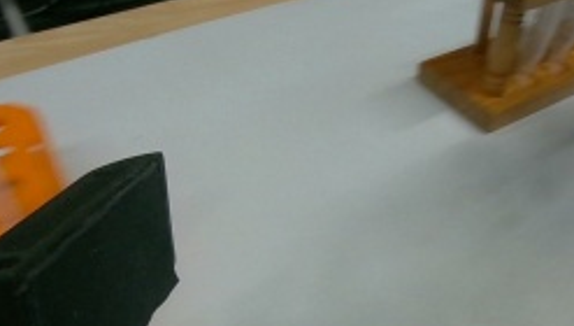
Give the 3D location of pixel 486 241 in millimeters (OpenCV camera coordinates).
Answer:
(94, 37, 228)

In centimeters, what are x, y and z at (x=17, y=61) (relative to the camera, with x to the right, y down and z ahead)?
(-19.9, -7.6, 40.8)

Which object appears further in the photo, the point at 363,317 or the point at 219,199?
the point at 219,199

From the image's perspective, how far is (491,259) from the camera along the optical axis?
22.0cm

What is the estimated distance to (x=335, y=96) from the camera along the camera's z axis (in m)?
0.323

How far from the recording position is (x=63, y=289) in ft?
0.219

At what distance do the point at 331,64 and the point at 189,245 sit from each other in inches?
6.78

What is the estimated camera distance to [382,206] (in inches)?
9.81

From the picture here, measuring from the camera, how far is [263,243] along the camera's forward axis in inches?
9.34

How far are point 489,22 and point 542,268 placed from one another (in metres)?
0.169

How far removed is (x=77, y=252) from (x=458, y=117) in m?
0.269

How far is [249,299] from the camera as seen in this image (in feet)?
0.706

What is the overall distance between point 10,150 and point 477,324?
0.202 metres

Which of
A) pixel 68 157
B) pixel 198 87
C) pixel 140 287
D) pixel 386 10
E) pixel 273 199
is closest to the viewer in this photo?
pixel 140 287

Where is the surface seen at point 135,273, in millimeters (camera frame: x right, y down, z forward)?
(-23, 17, 81)

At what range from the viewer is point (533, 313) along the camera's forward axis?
0.652 feet

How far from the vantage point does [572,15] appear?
0.903 ft

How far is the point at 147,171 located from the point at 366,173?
0.637 ft

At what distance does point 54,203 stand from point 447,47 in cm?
33.7

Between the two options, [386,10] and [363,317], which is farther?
[386,10]

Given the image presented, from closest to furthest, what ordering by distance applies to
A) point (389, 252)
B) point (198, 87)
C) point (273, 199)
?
point (389, 252) < point (273, 199) < point (198, 87)

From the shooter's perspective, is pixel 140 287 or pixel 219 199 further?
pixel 219 199

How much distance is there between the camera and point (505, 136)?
284 millimetres
